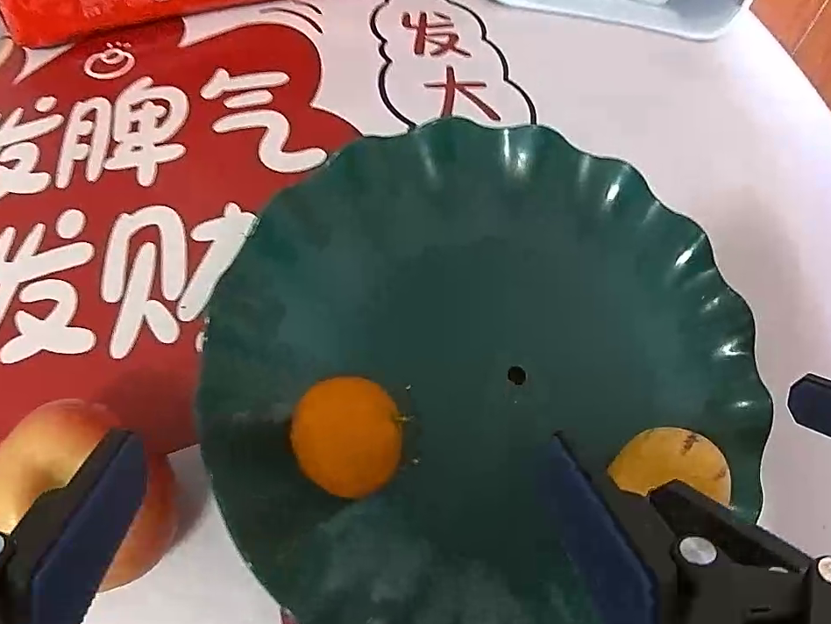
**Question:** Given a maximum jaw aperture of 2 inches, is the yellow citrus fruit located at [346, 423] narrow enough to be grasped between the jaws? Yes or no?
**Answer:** yes

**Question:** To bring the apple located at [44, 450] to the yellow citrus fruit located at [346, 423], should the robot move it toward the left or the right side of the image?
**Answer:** right

